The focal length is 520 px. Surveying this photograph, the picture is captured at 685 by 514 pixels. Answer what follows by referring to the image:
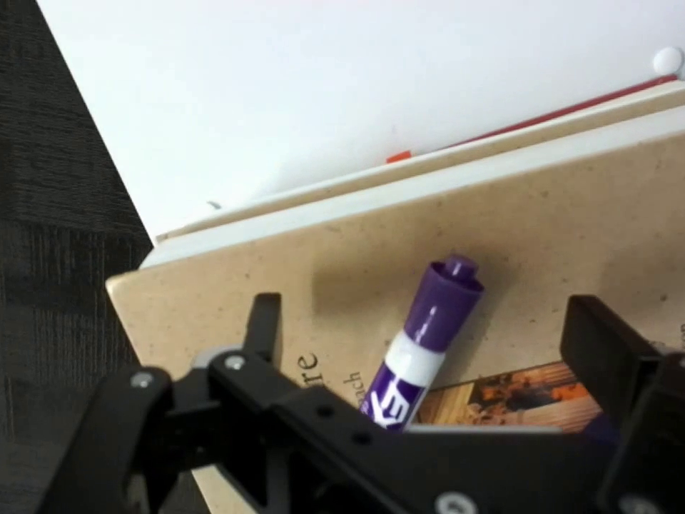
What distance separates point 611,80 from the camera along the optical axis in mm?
242

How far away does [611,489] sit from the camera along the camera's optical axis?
0.073 metres

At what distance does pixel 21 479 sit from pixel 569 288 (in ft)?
4.254

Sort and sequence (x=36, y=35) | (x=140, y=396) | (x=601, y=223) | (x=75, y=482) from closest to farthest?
1. (x=75, y=482)
2. (x=140, y=396)
3. (x=601, y=223)
4. (x=36, y=35)

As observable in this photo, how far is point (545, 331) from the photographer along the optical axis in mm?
177

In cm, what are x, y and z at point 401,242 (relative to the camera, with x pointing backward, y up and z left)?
(-16.5, 0.5, -1.8)

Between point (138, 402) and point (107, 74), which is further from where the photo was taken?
point (107, 74)

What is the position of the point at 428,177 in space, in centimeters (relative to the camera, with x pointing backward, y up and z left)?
(-19.0, 2.9, -3.1)

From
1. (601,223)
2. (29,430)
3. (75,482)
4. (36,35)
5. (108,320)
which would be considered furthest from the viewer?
(29,430)

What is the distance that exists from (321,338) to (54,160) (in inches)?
33.81

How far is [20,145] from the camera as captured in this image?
85.6 cm

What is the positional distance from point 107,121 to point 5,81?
0.746 metres

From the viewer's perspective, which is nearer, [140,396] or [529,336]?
[140,396]

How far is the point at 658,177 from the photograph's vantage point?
16.0 centimetres

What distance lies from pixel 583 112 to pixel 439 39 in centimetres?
6.9

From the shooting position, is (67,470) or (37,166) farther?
(37,166)

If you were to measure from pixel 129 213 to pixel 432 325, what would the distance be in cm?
84.7

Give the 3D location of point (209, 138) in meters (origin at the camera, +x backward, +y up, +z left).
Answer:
(-0.249, 0.057, 0.064)

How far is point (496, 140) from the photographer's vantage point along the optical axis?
21.1 centimetres

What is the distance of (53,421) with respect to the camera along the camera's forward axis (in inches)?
41.52

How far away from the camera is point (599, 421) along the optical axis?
0.613 feet

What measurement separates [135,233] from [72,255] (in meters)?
0.126

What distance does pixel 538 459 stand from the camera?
0.090 meters
